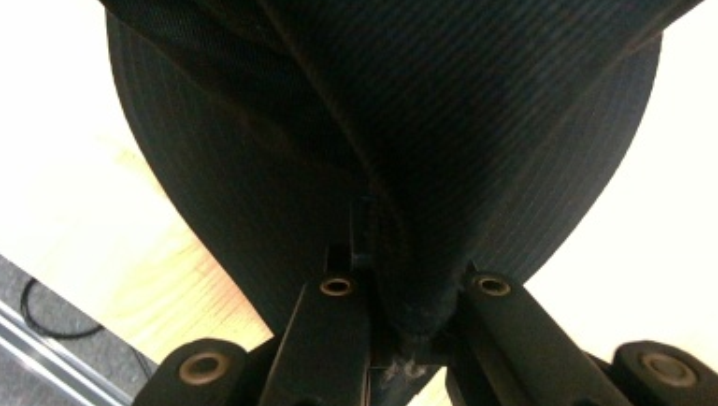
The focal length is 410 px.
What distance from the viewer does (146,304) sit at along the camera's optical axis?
20.4cm

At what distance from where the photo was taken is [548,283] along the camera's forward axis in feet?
0.689

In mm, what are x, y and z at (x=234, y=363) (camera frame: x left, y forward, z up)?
(19, 60, -24)

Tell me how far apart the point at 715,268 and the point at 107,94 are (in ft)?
1.040

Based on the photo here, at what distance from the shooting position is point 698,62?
0.195 metres

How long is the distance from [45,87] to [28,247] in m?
0.081

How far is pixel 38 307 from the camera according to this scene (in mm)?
836

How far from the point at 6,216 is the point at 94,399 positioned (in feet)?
2.903

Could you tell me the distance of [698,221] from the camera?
20.8 cm

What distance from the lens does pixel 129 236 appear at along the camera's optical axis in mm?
199

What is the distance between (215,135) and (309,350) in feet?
0.489

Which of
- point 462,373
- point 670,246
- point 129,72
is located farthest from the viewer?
point 670,246

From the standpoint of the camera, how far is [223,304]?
20.6cm

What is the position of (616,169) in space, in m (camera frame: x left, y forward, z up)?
(-0.127, 0.202, 0.017)

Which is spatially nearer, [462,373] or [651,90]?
[462,373]

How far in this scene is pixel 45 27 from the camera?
18.6 cm

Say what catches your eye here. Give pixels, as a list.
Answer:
- dark fabric (404, 154)

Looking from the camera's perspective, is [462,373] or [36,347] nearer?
[462,373]
